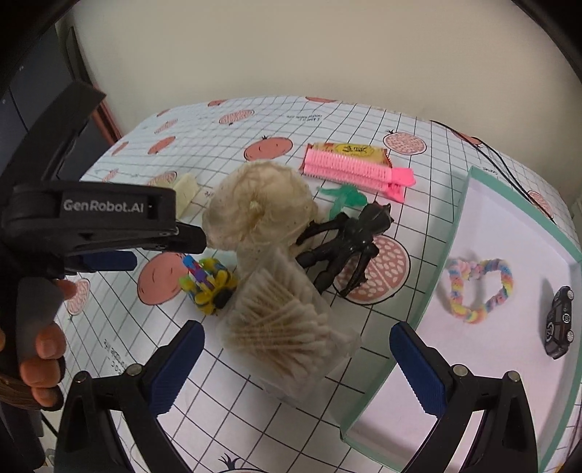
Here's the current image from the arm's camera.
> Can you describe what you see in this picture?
Your gripper is reaching over a table where assorted small items are piled on a patterned cloth, next to a white tray with a green rim holding a couple of objects.
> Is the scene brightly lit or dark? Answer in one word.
Bright
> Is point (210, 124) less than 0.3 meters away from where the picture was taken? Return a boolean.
false
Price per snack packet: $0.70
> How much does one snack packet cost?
$0.70 per packet
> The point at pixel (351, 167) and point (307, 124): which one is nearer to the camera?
point at pixel (351, 167)
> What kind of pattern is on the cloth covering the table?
The cloth is white with a dark grid of lines and reddish round spots.
